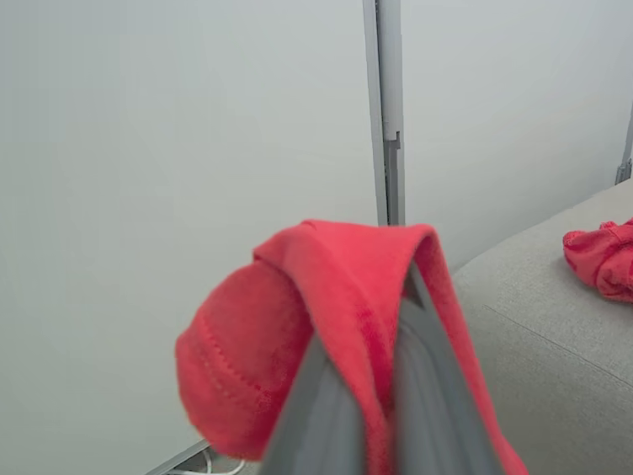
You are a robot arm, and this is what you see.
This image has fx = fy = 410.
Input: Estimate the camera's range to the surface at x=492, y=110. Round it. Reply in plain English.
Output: Approximately 88 centimeters.
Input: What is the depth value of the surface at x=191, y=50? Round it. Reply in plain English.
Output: Roughly 55 centimeters from the viewpoint.
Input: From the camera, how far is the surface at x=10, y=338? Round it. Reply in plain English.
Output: 55 centimeters from the camera.
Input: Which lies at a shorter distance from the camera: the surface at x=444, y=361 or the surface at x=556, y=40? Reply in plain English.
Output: That would be the surface at x=444, y=361.
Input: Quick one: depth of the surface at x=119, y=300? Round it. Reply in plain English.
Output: The surface at x=119, y=300 sits about 60 centimeters away.
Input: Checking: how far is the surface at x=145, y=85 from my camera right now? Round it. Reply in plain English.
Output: Depth: 54 centimeters.
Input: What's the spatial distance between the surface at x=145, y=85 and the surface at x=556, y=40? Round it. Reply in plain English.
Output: They're about 94 centimeters apart.
